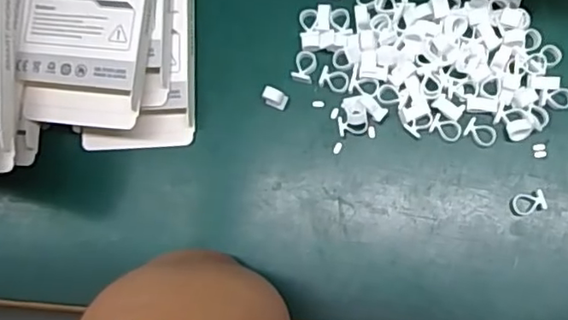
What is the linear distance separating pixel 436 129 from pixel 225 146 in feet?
0.431

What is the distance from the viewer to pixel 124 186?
0.385 metres

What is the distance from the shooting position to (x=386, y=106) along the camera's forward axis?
35.1cm

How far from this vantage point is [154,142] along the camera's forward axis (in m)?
0.381

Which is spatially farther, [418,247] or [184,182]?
[184,182]

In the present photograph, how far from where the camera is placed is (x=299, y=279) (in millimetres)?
351

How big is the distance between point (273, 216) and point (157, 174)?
7.9 cm

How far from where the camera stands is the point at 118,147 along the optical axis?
1.273ft

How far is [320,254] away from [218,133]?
0.101m

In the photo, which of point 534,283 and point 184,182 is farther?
point 184,182

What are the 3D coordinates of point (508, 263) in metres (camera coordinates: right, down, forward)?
(0.131, 0.061, 0.328)

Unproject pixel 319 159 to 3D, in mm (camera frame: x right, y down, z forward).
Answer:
(23, 0, 360)

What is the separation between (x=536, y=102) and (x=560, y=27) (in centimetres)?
4.9

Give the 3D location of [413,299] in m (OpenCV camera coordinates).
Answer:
(0.077, 0.083, 0.336)

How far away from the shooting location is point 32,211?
0.388 m

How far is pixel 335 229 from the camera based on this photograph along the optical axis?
0.352m

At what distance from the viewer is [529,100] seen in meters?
0.334

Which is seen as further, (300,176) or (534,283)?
(300,176)

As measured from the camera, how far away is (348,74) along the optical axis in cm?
36.1

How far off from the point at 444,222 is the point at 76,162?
0.771 feet

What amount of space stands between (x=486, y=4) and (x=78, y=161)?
0.887 ft
